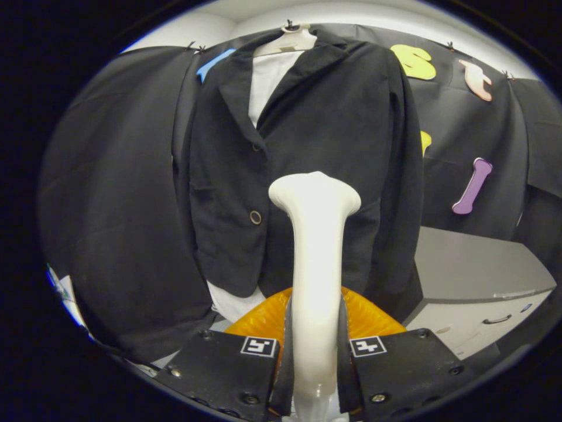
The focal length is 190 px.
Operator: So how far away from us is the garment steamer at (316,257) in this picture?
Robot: 11.6 cm
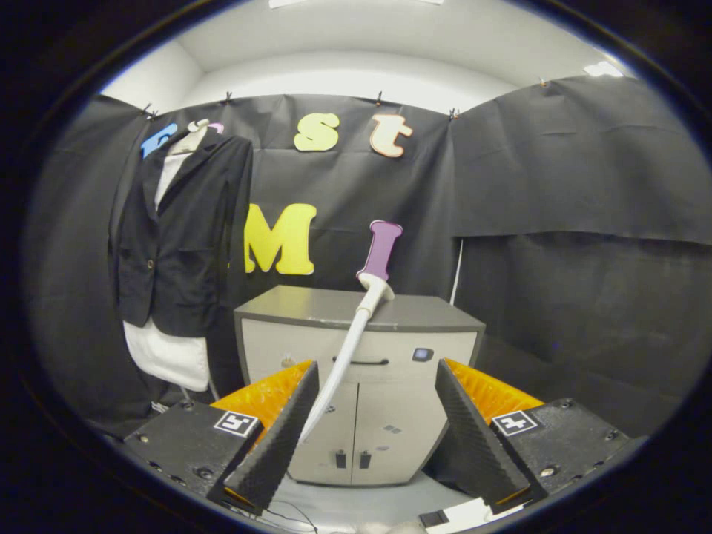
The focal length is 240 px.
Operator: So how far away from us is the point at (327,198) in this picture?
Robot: 93.1 cm
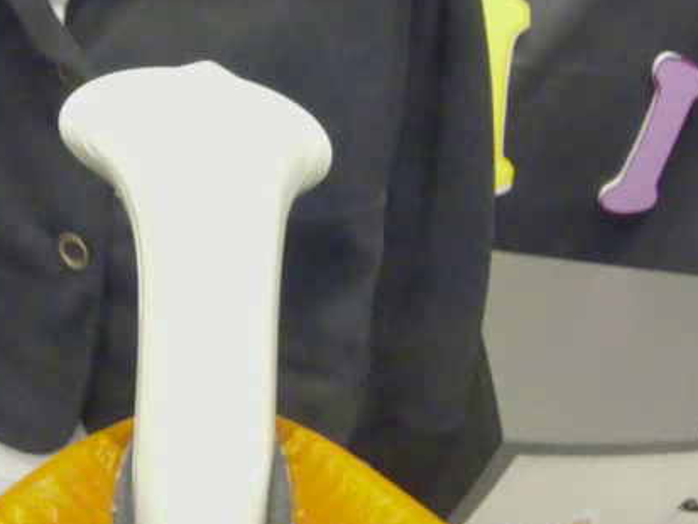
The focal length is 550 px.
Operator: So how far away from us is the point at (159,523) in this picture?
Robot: 9.6 cm
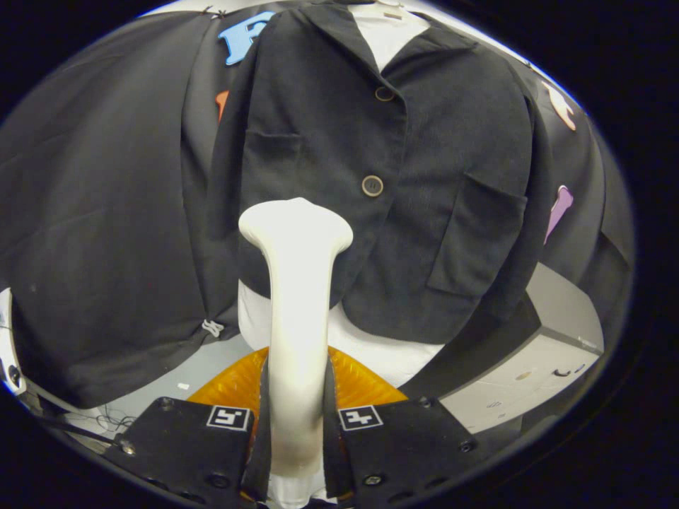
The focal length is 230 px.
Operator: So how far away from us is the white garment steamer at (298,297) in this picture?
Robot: 12.3 cm
